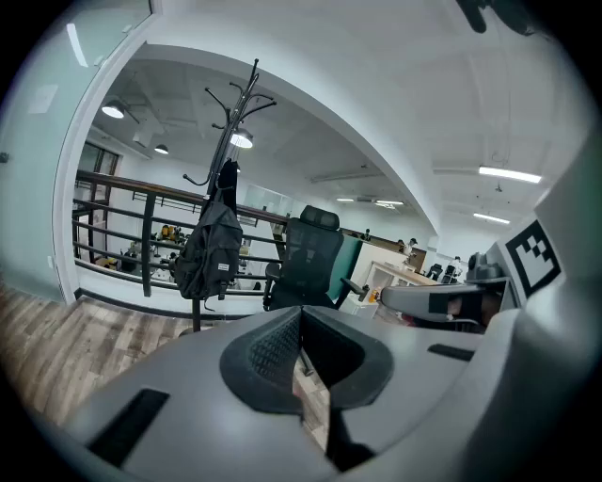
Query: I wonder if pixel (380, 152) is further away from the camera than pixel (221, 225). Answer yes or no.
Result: yes
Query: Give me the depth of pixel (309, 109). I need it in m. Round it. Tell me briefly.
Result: Around 1.2 meters.
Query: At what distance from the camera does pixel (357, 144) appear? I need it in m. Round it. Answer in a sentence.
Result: Its depth is about 1.5 meters.
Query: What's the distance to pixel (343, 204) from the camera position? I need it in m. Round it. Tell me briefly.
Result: Roughly 7.1 meters from the viewpoint.
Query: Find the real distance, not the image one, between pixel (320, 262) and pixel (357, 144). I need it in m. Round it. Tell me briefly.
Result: Just about 1.5 meters.
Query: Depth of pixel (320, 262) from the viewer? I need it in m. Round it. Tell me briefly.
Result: 1.2 meters from the camera.
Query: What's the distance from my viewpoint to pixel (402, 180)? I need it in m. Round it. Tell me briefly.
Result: Maybe 2.0 meters.
